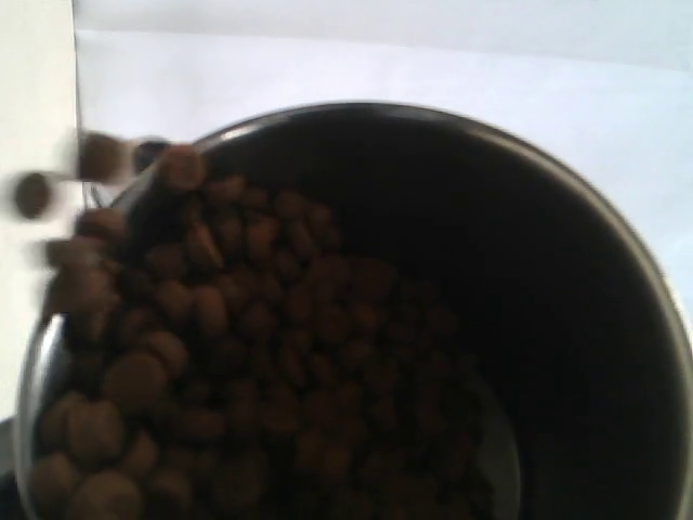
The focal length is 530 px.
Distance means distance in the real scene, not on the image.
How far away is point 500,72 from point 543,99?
0.050 m

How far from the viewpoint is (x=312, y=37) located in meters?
0.518

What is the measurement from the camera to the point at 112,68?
530 mm

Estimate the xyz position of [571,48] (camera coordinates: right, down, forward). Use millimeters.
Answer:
(219, -186, 521)

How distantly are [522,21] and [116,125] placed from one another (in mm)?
409

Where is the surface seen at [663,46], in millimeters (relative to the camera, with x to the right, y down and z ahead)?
(308, -188, 522)

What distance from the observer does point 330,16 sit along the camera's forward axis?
0.514 m

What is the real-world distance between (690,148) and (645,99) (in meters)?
0.069

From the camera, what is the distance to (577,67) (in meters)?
0.524

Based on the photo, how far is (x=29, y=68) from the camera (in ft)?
1.632

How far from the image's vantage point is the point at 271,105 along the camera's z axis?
0.530m

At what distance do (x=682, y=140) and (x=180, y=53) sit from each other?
0.504 metres

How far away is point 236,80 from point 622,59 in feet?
1.224

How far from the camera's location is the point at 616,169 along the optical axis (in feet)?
1.776

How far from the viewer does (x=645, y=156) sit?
539 millimetres

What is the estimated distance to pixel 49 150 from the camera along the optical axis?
529mm

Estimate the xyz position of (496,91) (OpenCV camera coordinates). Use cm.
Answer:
(14.8, -14.5, 52.5)

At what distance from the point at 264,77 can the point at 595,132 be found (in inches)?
13.05
